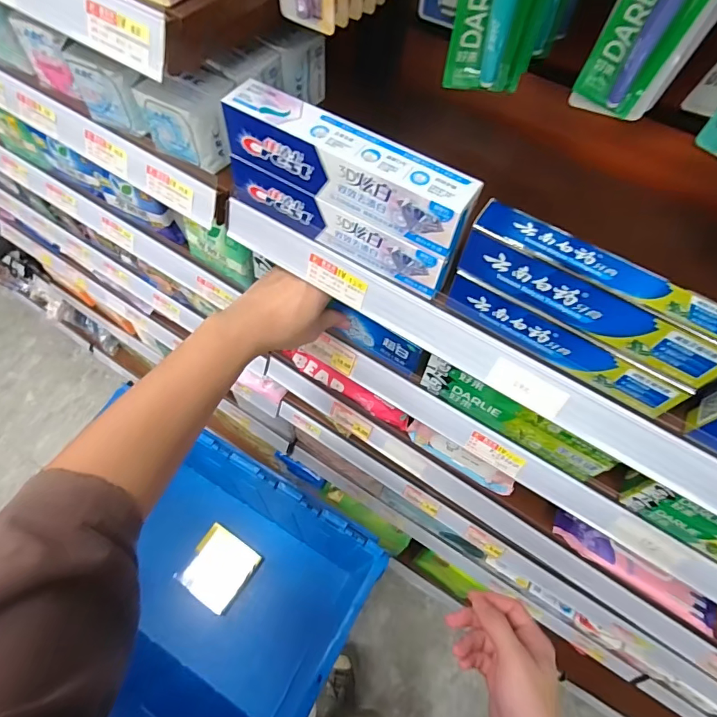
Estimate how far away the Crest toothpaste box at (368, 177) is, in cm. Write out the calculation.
Endpoints: (222, 108), (467, 219)
True span ≈ 21.3 cm
Span in the image = √((467 - 222)² + (219 - 108)²) = 269 px
Focal length ≈ 450 px
Distance = focal length × true span / span in the image = 450 × 21.3 / 269 = 35.6 cm
